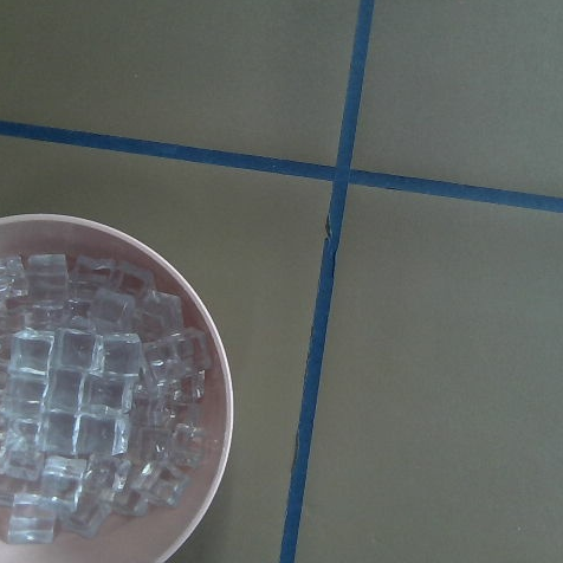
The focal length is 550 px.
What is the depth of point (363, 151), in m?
0.383
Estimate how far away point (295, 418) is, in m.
0.376
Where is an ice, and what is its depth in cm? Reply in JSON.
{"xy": [32, 521], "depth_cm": 32.4}
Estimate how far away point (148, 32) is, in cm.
38.7
